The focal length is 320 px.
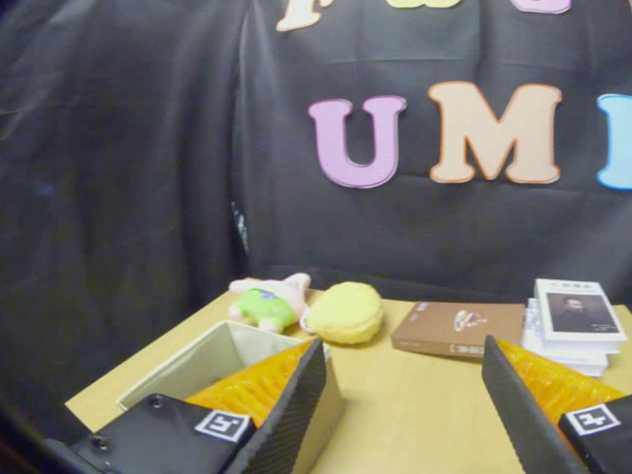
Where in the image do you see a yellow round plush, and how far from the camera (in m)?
(347,313), 0.641 m

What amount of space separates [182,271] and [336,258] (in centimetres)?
52.0

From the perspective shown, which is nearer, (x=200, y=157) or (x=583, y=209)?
(x=583, y=209)

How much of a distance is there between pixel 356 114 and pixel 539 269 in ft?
2.561

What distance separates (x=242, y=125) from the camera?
3.474 feet

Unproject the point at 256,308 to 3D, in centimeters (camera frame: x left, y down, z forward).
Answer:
(14.3, 18.3, 71.2)

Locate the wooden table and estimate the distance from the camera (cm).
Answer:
(410,454), 36.6 cm

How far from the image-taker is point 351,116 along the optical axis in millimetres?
920

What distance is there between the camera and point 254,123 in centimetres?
106.5

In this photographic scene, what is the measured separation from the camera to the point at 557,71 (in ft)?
1.837

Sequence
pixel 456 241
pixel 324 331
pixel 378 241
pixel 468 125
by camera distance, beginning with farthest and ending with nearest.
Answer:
pixel 378 241 → pixel 456 241 → pixel 468 125 → pixel 324 331

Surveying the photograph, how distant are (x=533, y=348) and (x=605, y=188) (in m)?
0.579

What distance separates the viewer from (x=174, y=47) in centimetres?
73.9

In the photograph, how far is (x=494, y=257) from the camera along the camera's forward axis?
833 millimetres

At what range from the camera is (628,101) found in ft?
1.534

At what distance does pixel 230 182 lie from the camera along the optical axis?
3.633ft

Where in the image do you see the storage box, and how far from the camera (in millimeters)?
[205, 360], 459 millimeters

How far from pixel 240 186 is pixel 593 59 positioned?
4.052 feet

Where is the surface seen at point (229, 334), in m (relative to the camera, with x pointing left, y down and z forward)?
(0.158, 0.187, 0.515)

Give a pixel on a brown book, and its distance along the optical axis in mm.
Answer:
(460, 327), 580 mm

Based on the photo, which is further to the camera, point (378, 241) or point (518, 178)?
point (378, 241)
